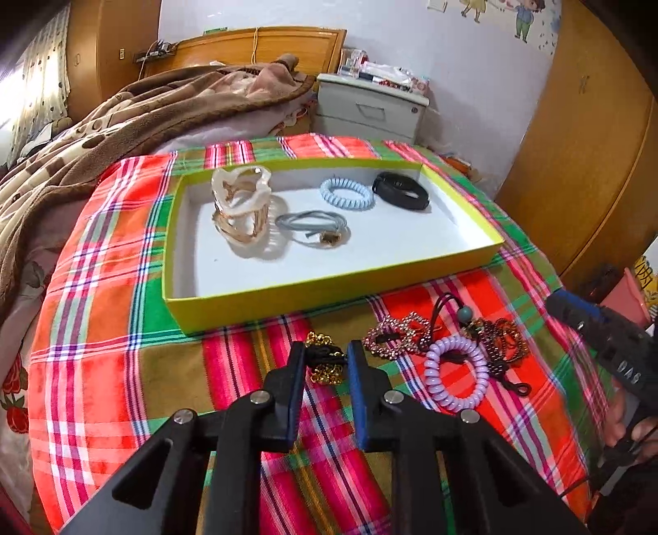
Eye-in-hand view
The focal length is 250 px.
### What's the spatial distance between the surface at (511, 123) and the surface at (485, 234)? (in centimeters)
131.1cm

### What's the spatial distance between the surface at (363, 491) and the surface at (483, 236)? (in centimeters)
24.6cm

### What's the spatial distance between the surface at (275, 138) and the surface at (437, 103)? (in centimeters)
114.4cm

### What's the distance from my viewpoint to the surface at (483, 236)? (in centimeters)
22.2cm

